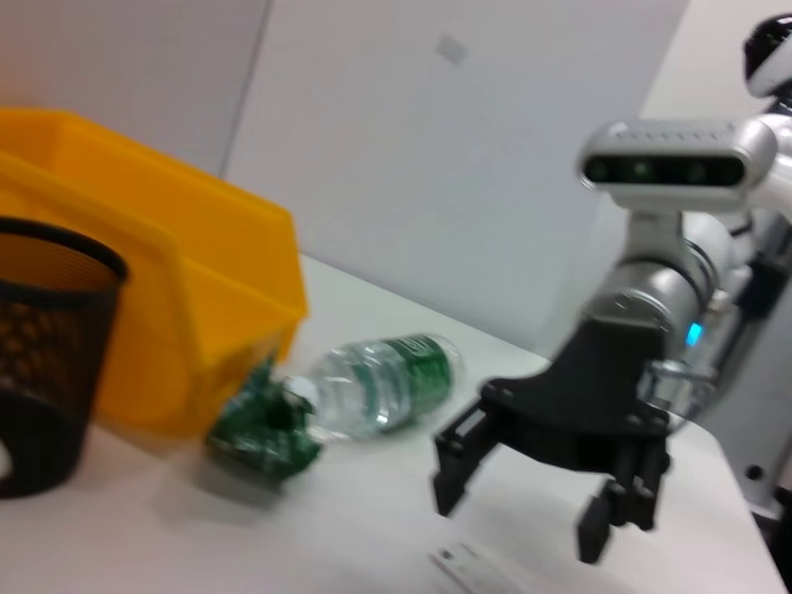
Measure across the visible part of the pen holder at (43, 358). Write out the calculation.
True size ≈ 12.2 cm
Edge pixels: (63, 230), (63, 482)
Size in the image = 482 - 230 = 252 px
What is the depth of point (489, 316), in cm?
84.9
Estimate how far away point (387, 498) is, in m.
0.458
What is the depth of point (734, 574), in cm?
51.9
